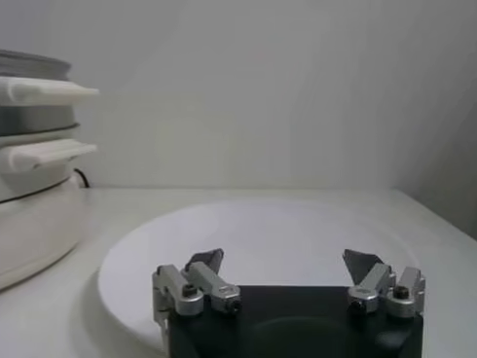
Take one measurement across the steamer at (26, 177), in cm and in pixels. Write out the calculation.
Actual span ≈ 21.8 cm
Edges: (26, 54), (26, 276)
Span in the image = 276 − 54 = 222 px
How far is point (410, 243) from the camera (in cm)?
43.2
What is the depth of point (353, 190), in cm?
68.9
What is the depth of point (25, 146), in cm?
29.3
